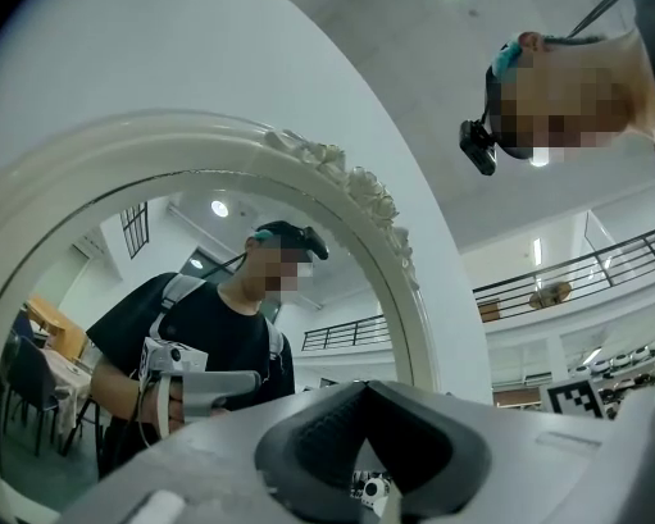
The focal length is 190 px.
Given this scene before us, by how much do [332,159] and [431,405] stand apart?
25.8 centimetres

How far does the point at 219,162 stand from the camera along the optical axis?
0.531ft

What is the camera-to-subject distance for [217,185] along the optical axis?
184 mm

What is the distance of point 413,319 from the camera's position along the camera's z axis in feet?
0.932

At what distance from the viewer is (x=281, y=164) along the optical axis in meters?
0.198

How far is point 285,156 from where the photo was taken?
0.195 m

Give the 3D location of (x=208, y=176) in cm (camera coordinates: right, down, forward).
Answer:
(-11.3, -8.2, 16.8)

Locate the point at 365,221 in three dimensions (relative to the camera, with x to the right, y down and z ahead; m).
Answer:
(0.054, -0.060, 0.273)

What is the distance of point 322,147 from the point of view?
22.2 centimetres

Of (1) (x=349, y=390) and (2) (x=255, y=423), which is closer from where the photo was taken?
(2) (x=255, y=423)

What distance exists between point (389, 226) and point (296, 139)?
0.174 metres

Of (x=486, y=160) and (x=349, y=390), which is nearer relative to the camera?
(x=349, y=390)

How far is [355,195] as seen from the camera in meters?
0.259

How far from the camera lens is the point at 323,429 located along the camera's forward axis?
6.3cm

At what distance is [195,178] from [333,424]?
0.707 feet

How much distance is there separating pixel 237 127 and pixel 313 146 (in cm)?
8.8

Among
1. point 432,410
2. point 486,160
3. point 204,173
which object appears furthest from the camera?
point 486,160
